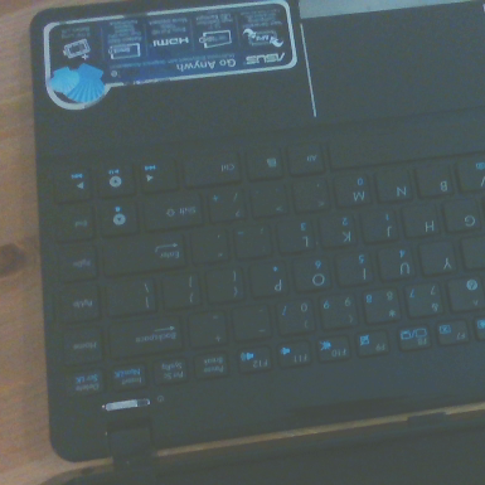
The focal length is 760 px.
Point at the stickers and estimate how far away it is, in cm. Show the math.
Pixel: (165, 49)
Edges: (44, 67), (293, 40)
Size in the image = √((293 − 44)² + (67 − 40)²) = 250 px
Physical size ≈ 11.0 cm
Depth = focal length × physical size ÷ size in the image = 760 × 11.0 ÷ 250 = 33.4 cm
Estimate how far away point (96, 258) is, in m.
0.32
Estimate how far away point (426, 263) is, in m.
0.32
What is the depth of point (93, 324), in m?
0.31
